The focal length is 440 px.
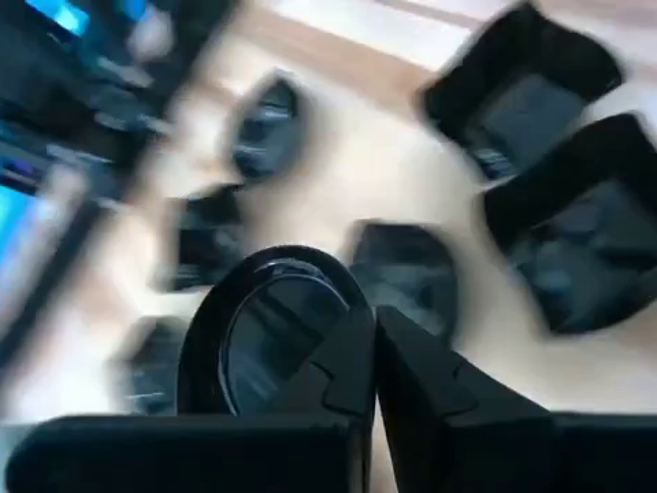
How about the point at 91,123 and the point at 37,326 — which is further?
the point at 37,326

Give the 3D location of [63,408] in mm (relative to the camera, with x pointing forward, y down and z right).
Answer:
(477, 175, -286)

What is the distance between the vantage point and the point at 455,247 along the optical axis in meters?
0.272

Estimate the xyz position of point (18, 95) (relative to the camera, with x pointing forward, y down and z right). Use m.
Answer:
(0.416, -0.142, -0.290)

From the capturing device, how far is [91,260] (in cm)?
53.3

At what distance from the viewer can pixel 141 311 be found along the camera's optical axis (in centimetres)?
44.4

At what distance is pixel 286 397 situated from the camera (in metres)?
0.062

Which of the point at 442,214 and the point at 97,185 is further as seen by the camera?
the point at 97,185

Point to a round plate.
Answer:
(284,322)

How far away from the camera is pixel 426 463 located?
66 mm

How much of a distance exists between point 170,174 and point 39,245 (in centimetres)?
29.4

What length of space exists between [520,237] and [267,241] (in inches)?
7.87

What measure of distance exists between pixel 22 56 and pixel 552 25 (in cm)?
45.2

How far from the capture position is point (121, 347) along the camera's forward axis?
44.7 centimetres

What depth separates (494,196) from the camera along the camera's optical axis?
9.14 inches

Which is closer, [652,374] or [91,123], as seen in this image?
[652,374]

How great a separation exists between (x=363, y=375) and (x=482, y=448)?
0.082ft

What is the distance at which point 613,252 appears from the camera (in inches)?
8.64
